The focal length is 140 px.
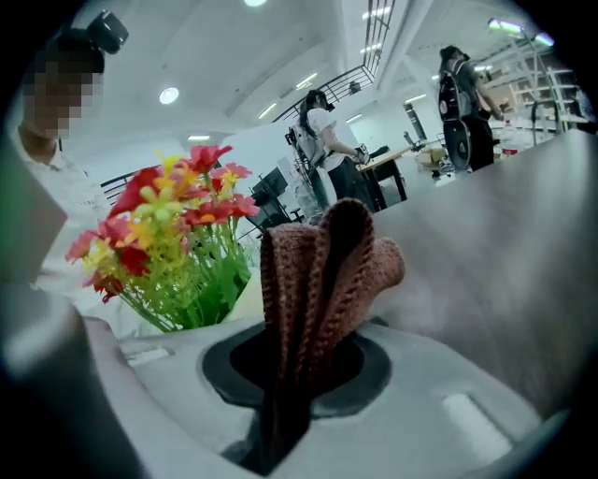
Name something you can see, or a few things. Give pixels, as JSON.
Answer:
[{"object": "folded brown knitted cloth", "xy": [327, 272]}]

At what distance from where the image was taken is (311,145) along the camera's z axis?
0.938 metres

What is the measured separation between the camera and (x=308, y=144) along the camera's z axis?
938 mm

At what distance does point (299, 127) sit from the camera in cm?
91.7
